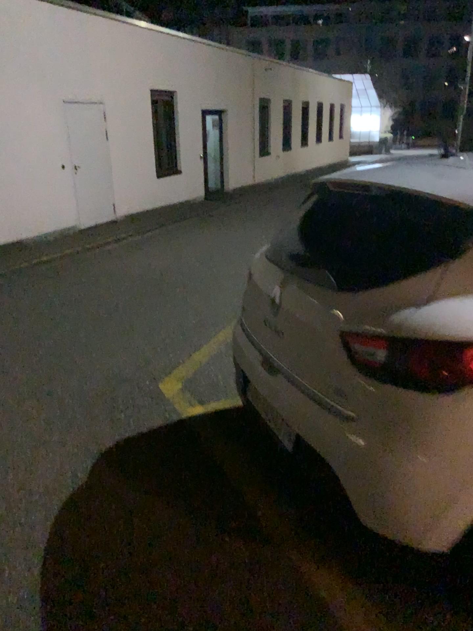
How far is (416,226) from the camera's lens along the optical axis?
1.64 metres

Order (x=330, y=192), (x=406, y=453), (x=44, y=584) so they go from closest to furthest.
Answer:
1. (x=406, y=453)
2. (x=44, y=584)
3. (x=330, y=192)

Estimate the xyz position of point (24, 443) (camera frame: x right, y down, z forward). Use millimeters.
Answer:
(-1151, 737, 2861)

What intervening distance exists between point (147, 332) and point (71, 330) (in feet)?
2.41

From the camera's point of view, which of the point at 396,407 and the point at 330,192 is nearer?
the point at 396,407

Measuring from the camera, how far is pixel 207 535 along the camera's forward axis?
6.95 ft

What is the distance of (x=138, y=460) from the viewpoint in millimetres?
2656

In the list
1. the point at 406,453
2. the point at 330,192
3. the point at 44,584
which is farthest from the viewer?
the point at 330,192

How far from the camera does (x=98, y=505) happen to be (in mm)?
2324

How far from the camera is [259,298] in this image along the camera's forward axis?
227 cm

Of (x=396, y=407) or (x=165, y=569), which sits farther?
(x=165, y=569)

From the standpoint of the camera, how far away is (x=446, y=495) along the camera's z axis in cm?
135

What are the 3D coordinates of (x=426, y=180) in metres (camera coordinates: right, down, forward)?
(0.68, -0.46, 1.86)

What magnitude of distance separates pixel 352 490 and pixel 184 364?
2341mm

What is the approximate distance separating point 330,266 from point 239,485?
1.18m

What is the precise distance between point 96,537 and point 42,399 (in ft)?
4.79

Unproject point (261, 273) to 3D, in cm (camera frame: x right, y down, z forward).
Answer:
(11, -15, 223)

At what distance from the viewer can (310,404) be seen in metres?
1.75

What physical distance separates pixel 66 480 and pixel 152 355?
158 cm

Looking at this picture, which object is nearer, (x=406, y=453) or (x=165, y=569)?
(x=406, y=453)

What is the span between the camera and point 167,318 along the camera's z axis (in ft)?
16.0

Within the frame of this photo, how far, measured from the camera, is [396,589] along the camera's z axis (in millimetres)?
1803

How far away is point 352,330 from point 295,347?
303 mm
